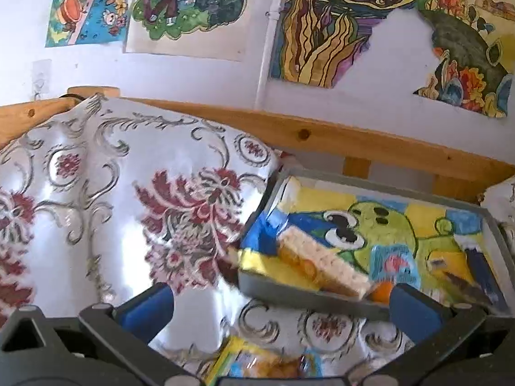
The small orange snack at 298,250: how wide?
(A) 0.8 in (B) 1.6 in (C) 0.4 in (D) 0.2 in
B
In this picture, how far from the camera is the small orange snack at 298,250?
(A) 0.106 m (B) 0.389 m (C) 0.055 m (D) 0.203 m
B
